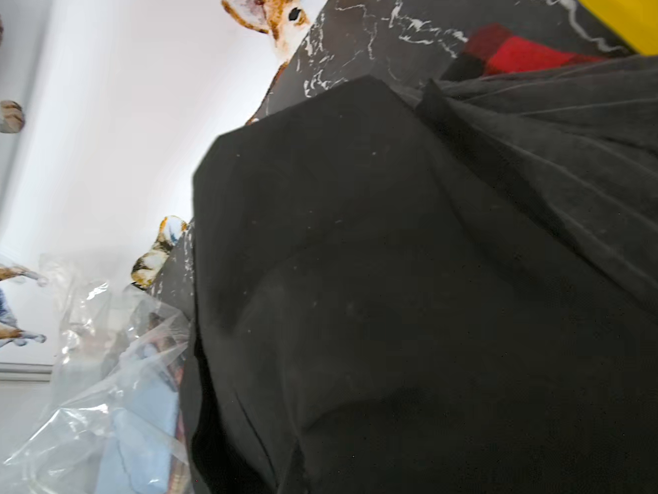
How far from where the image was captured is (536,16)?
22.2 cm

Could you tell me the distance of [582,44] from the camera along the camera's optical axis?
197mm

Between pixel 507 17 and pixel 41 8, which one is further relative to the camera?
pixel 41 8

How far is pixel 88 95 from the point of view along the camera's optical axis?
451 millimetres

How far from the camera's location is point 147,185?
56.7 centimetres

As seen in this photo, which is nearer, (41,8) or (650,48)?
(650,48)

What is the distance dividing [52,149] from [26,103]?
6.5 centimetres

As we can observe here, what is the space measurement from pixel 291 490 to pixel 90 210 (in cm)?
64.8

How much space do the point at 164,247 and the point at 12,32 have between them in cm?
36.5

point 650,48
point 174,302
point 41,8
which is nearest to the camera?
point 650,48

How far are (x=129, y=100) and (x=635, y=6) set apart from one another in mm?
531

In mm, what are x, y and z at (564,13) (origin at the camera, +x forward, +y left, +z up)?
(208, -142, 130)

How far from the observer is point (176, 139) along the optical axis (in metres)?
0.528

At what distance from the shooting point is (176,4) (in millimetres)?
414

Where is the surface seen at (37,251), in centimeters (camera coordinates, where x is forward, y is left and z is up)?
(58.8, 52.3, -0.9)

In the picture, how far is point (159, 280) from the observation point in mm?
644

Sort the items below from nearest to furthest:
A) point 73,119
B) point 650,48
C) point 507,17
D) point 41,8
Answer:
point 650,48 → point 507,17 → point 41,8 → point 73,119

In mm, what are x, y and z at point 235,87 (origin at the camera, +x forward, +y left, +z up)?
(500, 140, 218)

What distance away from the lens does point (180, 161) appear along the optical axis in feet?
1.817

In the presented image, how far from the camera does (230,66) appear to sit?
47.8 cm

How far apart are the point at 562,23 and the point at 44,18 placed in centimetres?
51.5

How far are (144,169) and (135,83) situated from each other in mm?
132
